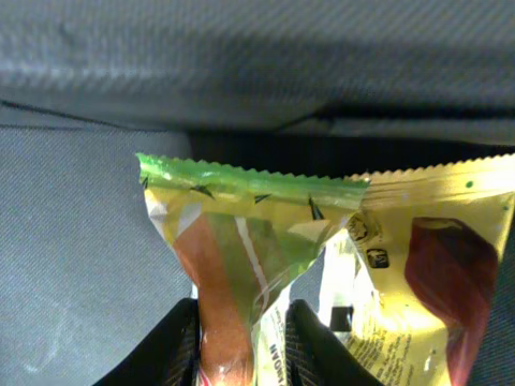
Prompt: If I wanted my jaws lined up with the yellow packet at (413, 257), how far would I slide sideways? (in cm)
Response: right by 5.1

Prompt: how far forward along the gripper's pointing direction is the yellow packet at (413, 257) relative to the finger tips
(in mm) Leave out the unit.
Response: 12

